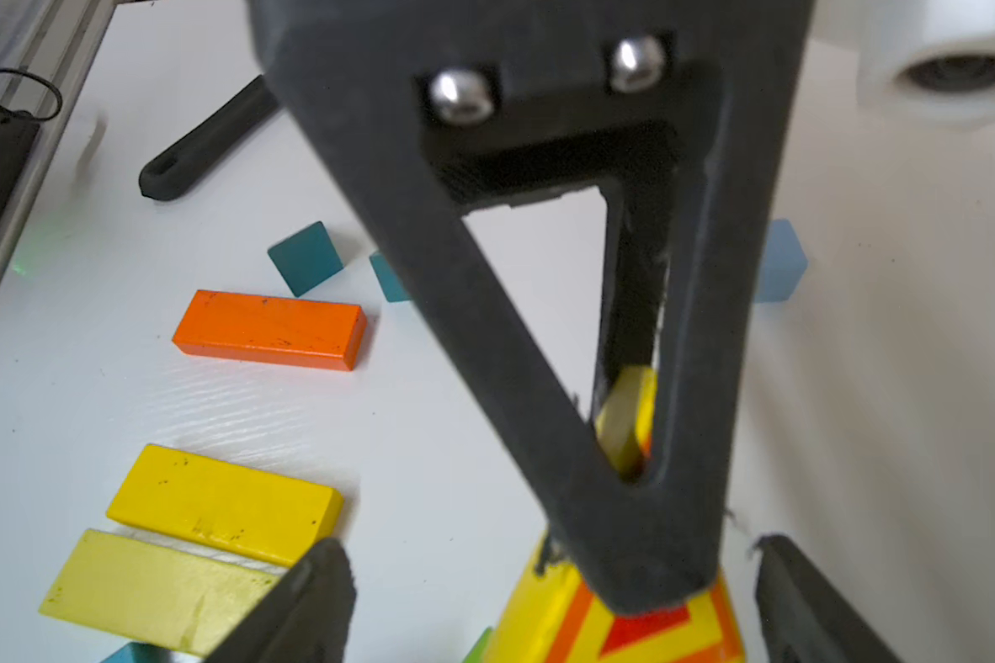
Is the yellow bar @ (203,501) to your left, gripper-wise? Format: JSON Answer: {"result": true}
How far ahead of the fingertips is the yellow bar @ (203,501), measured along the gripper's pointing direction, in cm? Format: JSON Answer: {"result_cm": 11.1}
